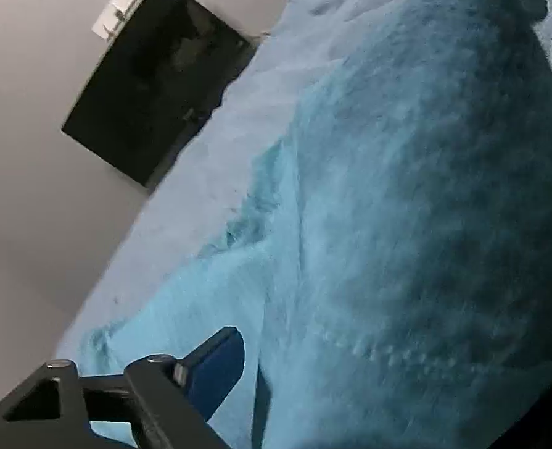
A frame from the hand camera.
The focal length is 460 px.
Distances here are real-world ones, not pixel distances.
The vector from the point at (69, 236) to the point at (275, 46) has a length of 175 cm.
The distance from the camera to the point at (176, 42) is 166 cm.
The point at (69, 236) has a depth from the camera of 219 cm.
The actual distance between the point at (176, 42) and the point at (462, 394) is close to 181 cm.
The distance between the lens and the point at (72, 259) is 224 cm.
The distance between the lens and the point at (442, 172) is 6 cm.
